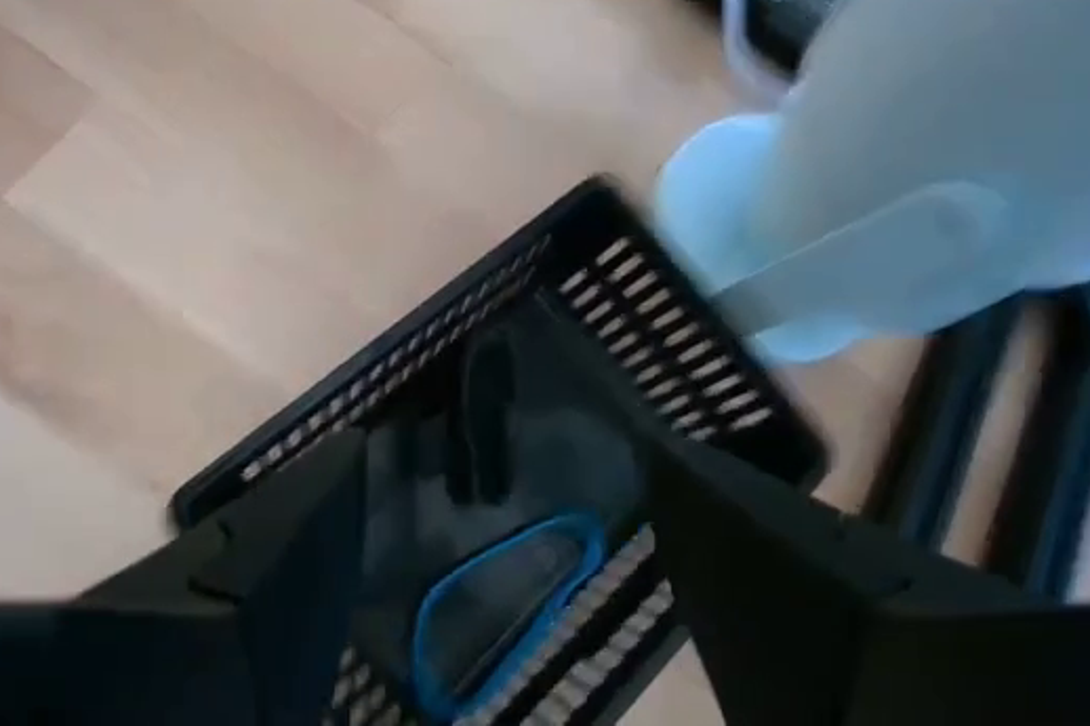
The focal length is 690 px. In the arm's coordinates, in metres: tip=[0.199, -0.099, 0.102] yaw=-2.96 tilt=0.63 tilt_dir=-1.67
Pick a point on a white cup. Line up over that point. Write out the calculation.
White cup: pixel (893, 200)
Where the gripper would land: (409, 487)
Error right in the picture: about 0.107 m
Error up in the picture: about 0.067 m
Picture right, in the arm's axes = (cos(yaw), sin(yaw)) = (cos(-2.96), sin(-2.96)) = (-0.984, -0.181)
Picture up, in the arm's axes = (-sin(yaw), cos(yaw)) = (0.181, -0.984)
Move = error right * picture right + error up * picture up = 0.107 * (-0.984, -0.181) + 0.067 * (0.181, -0.984) = (-0.093, -0.085) m
Goal = tip + move = (0.199, -0.099) + (-0.093, -0.085) = (0.106, -0.184) m
Distance to move = sqrt((-0.093)^2 + (-0.085)^2) = 0.126 m
Lined up to begin with (within 0.02 m)? 0.126 >= 0.02, so no
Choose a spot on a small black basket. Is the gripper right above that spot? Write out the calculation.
Small black basket: pixel (684, 348)
Where the gripper would land: (409, 487)
Error right in the picture: about 0.084 m
Error up in the picture: about 0.044 m
Picture right, in the arm's axes = (cos(yaw), sin(yaw)) = (cos(-2.96), sin(-2.96)) = (-0.984, -0.181)
Picture up, in the arm's axes = (-sin(yaw), cos(yaw)) = (0.181, -0.984)
Move = error right * picture right + error up * picture up = 0.084 * (-0.984, -0.181) + 0.044 * (0.181, -0.984) = (-0.075, -0.058) m
Goal = tip + move = (0.199, -0.099) + (-0.075, -0.058) = (0.124, -0.157) m
Distance to move = sqrt((-0.075)^2 + (-0.058)^2) = 0.095 m
Lined up (within 0.02 m)? 0.095 >= 0.02, so no
